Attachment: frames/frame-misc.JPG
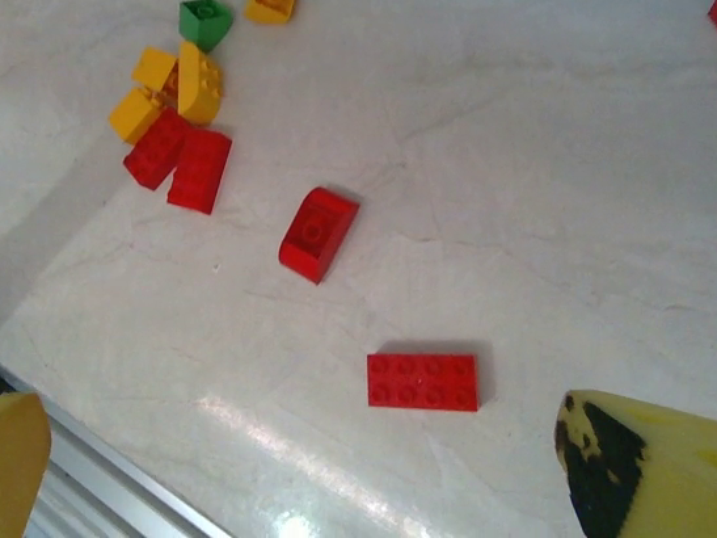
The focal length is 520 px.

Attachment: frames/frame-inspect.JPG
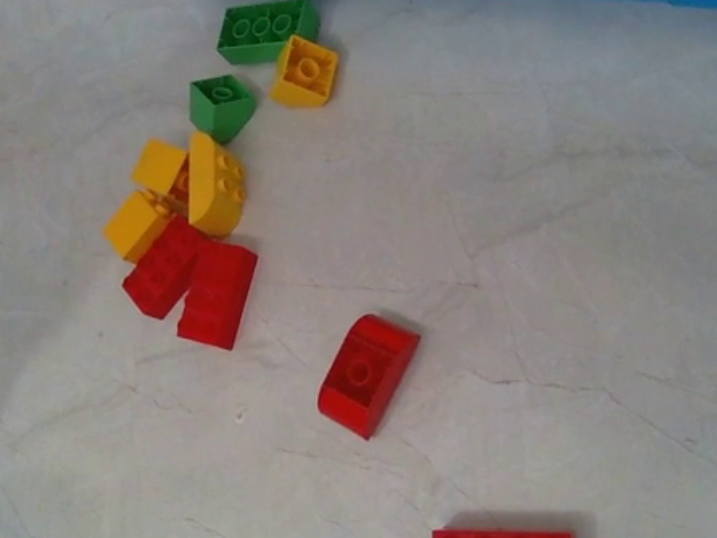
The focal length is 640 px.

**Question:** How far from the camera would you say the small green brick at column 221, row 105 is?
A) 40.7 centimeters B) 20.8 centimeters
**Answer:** A) 40.7 centimeters

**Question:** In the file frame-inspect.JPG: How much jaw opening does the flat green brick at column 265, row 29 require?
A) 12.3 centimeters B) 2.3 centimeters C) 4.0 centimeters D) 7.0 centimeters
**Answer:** C) 4.0 centimeters

